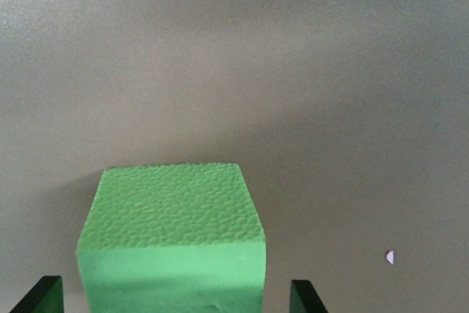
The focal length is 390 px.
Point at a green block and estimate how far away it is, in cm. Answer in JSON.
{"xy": [172, 250], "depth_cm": 12.3}
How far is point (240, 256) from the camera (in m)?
0.12
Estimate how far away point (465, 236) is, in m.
0.20
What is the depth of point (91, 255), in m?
0.12
